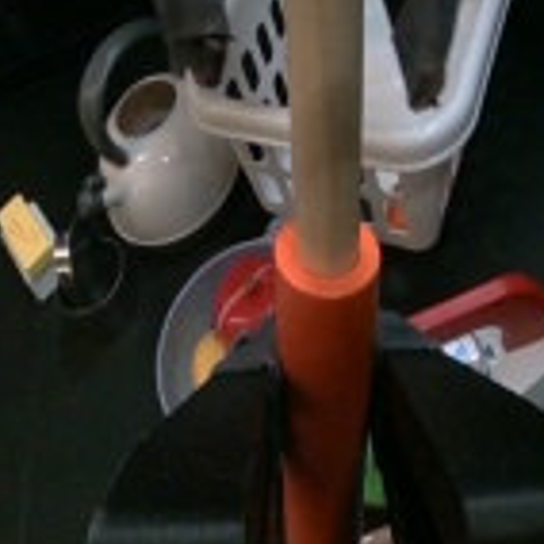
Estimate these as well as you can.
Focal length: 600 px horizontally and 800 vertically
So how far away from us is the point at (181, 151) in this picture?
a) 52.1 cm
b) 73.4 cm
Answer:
a)
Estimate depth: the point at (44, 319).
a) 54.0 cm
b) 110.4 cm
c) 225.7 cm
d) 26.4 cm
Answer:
a)
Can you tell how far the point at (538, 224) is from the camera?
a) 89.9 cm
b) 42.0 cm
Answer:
b)
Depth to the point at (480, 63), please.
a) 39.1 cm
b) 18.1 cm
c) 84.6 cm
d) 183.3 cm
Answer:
a)
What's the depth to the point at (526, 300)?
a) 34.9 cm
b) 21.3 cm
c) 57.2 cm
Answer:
a)
